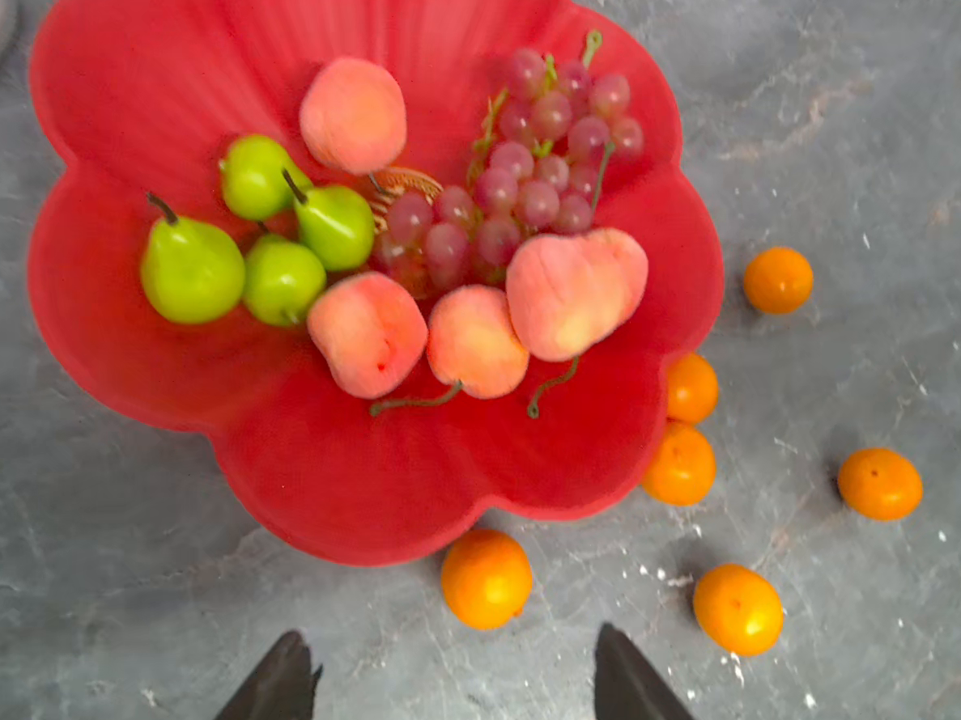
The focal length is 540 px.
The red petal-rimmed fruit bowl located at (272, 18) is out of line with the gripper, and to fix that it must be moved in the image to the right.
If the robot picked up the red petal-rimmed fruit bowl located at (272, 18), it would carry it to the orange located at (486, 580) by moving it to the right in the frame.
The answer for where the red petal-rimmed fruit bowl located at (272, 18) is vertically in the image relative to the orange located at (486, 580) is up.
